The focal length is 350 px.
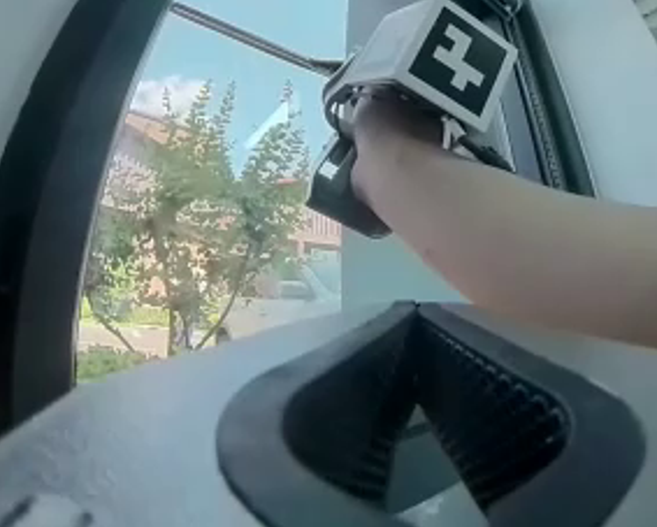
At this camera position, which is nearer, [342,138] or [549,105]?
[342,138]

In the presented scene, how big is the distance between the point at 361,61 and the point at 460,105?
0.086m

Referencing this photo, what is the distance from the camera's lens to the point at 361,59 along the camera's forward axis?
0.214m

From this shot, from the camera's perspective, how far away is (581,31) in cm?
51.9

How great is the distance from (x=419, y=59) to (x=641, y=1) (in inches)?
84.07

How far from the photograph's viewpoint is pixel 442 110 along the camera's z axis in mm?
174

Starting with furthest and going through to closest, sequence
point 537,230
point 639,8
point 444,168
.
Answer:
point 639,8
point 444,168
point 537,230

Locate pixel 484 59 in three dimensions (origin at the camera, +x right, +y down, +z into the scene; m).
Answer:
(0.089, -0.116, 0.165)

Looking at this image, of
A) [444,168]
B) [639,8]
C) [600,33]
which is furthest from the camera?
[639,8]

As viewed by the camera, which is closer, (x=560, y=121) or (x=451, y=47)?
(x=451, y=47)

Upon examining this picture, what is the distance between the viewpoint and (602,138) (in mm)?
519

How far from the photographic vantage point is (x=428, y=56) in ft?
0.536

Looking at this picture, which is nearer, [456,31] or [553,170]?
[456,31]

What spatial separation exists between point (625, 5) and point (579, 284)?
2.568 ft

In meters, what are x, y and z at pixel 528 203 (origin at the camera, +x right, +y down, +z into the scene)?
(0.096, -0.025, 0.151)

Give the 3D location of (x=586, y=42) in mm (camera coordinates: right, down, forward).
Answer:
(554, -447, 513)

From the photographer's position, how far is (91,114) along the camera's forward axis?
0.188 m

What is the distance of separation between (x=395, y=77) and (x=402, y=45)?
0.93 inches

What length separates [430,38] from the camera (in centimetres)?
16.1

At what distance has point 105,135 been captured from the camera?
0.197m

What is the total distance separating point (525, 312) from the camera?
0.153m

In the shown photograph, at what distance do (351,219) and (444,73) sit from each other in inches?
5.28

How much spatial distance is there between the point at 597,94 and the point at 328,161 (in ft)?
2.114
